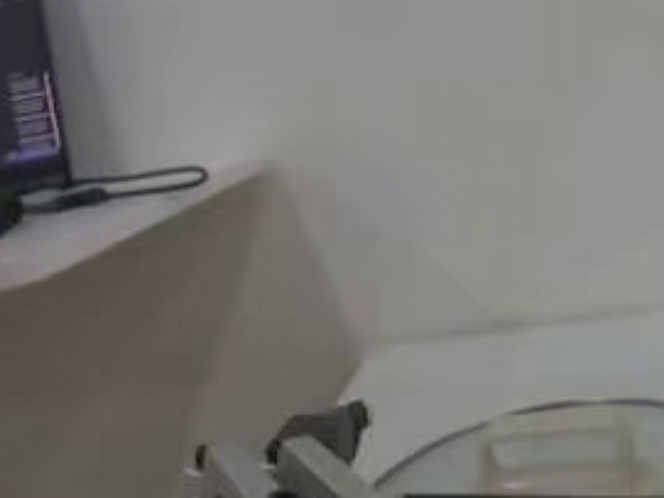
(1) Say the depth of the surface at [442, 241]. In cm, please.
Solution: about 77.0 centimetres
(2) For this image, determine the depth of the surface at [35, 403]. In cm, please.
Solution: about 98.4 centimetres
(3) The surface at [72, 379] and the surface at [442, 241]: distance in cm?
Solution: about 45.1 centimetres
(4) Which of these two is further from the camera: the surface at [72, 379], the surface at [383, 209]?
Solution: the surface at [72, 379]
